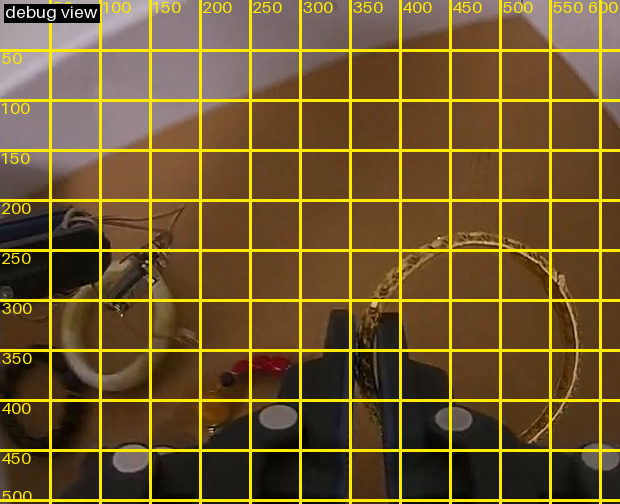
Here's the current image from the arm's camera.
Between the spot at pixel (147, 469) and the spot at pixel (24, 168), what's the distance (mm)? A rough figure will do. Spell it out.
three hundred nine millimetres
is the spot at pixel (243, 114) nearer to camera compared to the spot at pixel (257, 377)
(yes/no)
no
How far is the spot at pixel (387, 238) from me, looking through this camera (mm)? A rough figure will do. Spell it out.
two hundred forty-seven millimetres
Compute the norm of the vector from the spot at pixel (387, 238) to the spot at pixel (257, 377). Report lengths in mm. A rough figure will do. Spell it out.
ninety-eight millimetres
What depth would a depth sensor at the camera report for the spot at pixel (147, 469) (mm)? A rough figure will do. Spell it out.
seventy-two millimetres
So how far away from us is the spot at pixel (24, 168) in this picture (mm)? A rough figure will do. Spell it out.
three hundred two millimetres
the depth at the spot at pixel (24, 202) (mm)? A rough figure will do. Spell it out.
three hundred twenty-five millimetres
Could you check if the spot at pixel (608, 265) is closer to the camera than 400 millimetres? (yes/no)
yes
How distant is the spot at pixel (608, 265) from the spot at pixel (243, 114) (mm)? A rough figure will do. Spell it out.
two hundred forty-two millimetres
